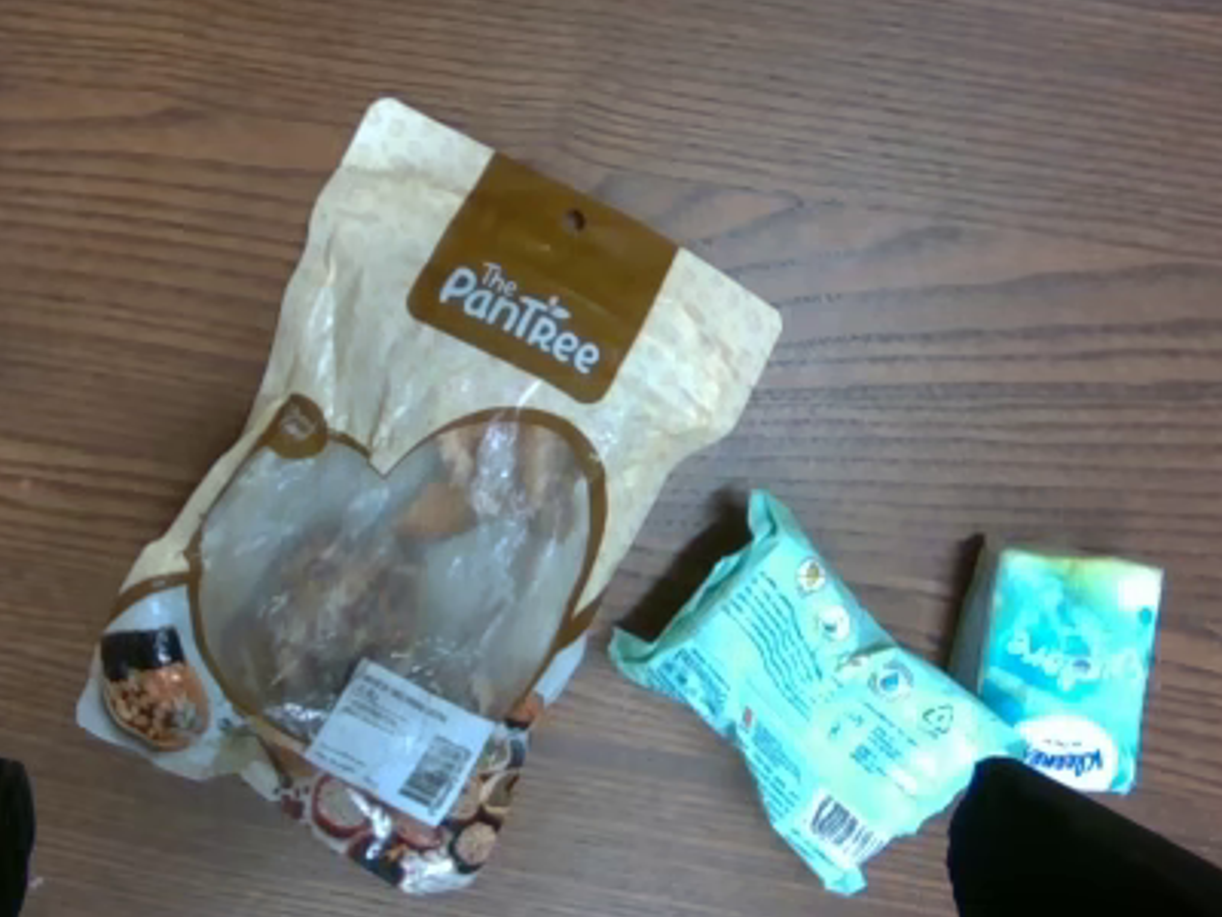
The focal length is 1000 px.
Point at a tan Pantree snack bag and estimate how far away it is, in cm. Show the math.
Position in the image: (520, 353)
Edge pixels: (277, 803), (584, 198)
Apparent size = √((584 − 277)² + (803 − 198)²) = 678 px
Physical size ≈ 21.7 cm
Distance from the camera = focal length × physical size / apparent size = 1000 × 21.7 / 678 = 32.0 cm
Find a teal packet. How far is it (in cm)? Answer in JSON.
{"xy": [853, 722], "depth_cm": 31.0}
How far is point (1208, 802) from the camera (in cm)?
33.4
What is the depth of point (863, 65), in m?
0.33
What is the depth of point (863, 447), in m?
0.34
